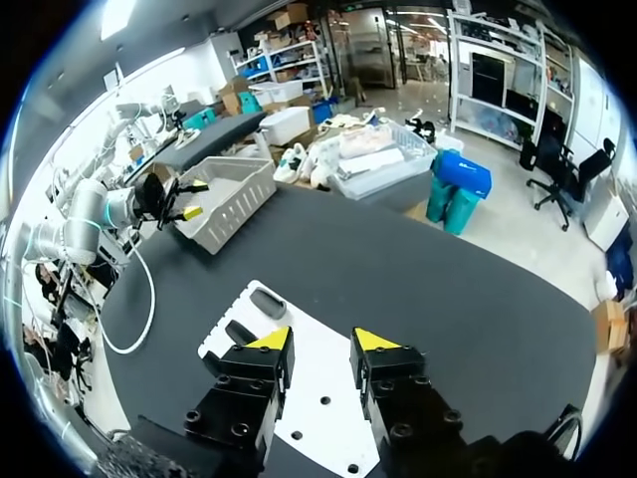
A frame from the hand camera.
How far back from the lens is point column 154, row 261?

The depth is 436 millimetres.

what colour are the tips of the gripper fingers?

the tips of the gripper fingers are yellow.

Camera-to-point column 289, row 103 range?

About 2146 millimetres.

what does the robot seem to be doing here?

maybe handling items on a table, but the exact task isn't clear

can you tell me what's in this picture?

it's a fisheye view from a robot gripper over a dark table, with another robot arm by a slatted bin on the left and a cluttered workspace with shelves and an office chair behind.

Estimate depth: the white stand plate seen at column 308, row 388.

About 213 millimetres.

